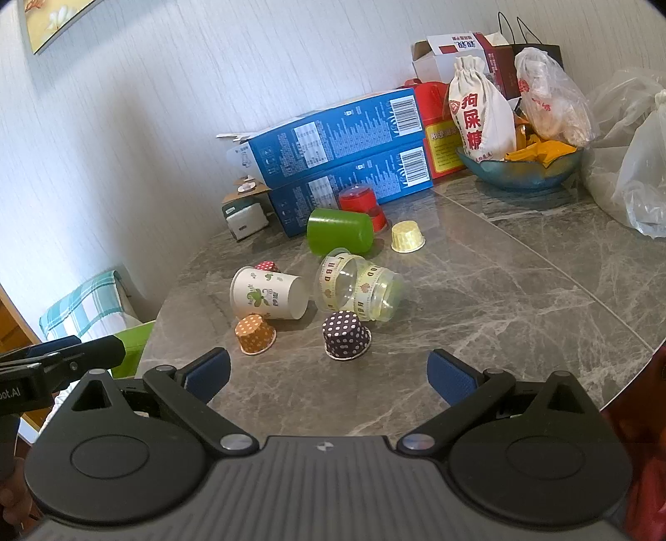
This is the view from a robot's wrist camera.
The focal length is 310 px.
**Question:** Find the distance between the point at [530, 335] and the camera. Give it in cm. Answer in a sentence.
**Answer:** Its depth is about 23.8 centimeters.

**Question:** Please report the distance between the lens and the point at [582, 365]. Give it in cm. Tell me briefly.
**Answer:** Somewhere near 19.0 centimeters.

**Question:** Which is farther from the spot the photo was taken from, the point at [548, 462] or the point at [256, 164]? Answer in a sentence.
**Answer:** That would be the point at [256, 164].

